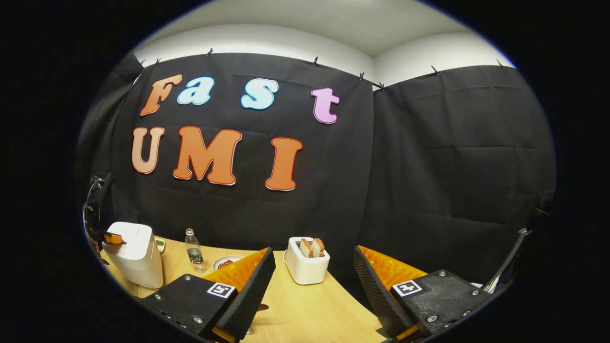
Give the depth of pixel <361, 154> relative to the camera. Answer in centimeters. Around 100.3 cm.
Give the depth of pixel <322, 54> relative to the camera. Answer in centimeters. Around 118.4 cm.
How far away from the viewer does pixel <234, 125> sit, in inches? Around 29.8 in.
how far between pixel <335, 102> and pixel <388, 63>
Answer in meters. Around 1.200 m.
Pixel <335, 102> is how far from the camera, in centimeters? Around 93.1 cm.
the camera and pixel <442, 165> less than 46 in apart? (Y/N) Y.
